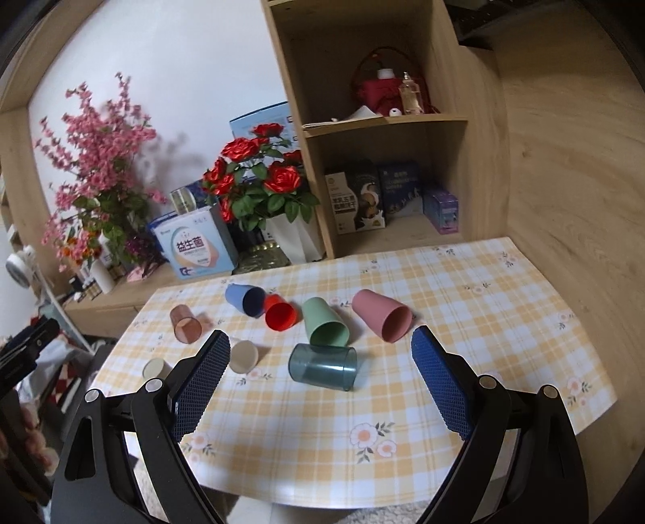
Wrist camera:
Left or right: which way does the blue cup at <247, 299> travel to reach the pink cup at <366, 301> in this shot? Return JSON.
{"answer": "right"}
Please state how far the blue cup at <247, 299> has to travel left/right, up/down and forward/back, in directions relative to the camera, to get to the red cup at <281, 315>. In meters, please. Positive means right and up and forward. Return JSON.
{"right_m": 0.082, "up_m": -0.030, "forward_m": -0.031}
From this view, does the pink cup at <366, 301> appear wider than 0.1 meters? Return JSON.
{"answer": false}
